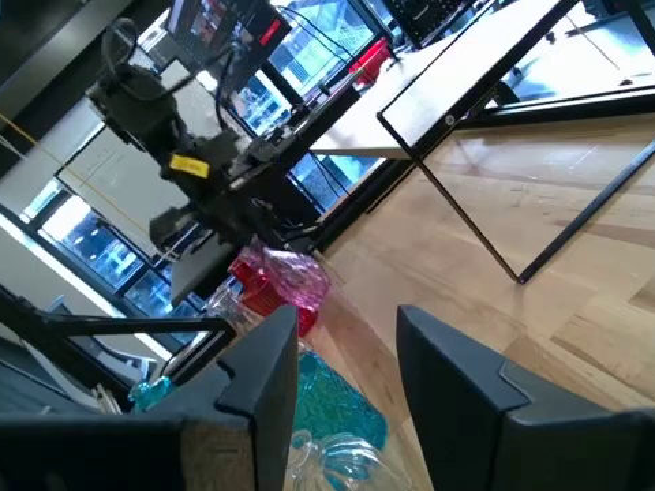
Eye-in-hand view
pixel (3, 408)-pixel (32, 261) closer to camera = pixel (3, 408)
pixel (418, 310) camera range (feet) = 0.3
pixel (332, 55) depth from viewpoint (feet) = 11.1
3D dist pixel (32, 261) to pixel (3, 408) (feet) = 3.4
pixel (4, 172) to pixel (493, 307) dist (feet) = 12.7
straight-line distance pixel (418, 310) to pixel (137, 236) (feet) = 11.9
